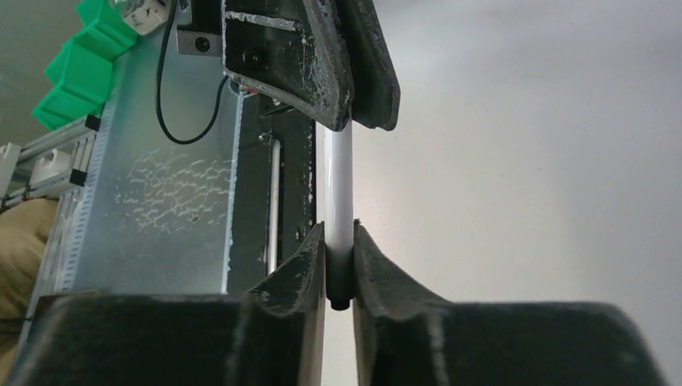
Q1. Pixel (57, 213) or pixel (88, 280), which one's closer?
A1. Pixel (88, 280), I think.

Q2. Pixel (510, 117) or pixel (569, 338), which one's closer?
A2. Pixel (569, 338), I think.

Q3. Pixel (355, 101) or pixel (653, 93), which one's closer?
A3. Pixel (355, 101), I think.

Q4. What depth would a depth sensor at the camera report for pixel (133, 133)?
A4. Roughly 0.630 meters from the viewpoint.

